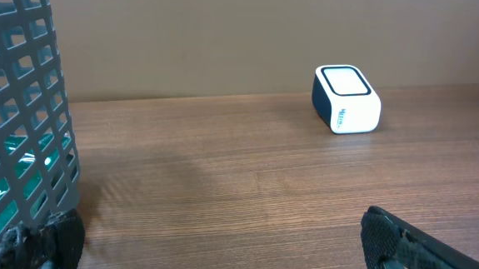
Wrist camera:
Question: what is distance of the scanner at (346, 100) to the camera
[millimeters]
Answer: 453 millimeters, roughly.

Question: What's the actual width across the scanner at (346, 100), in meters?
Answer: About 0.119 meters across.

